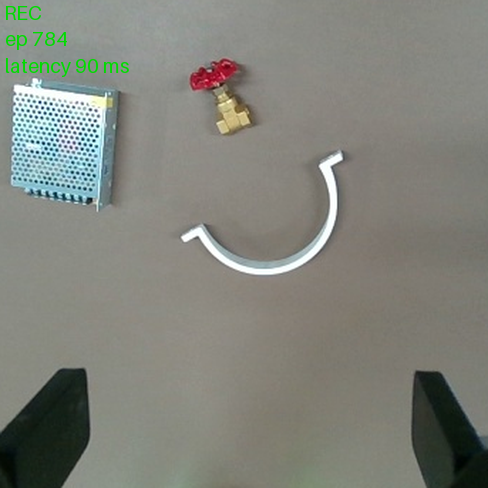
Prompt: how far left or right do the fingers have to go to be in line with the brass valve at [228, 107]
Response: 4.9cm left

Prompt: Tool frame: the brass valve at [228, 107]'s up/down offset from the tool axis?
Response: 11.4cm up

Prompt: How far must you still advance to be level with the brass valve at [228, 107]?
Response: around 42.3cm

